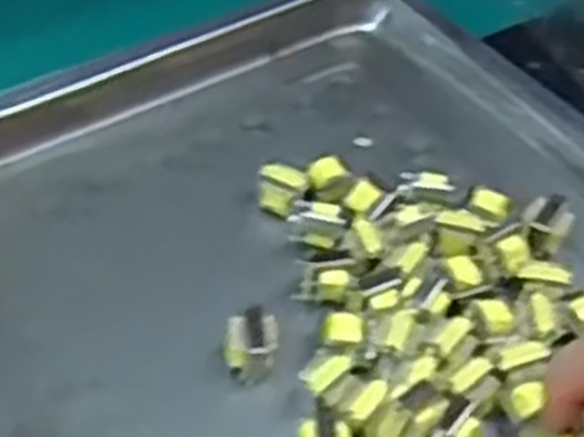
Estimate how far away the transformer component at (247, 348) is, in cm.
35.3
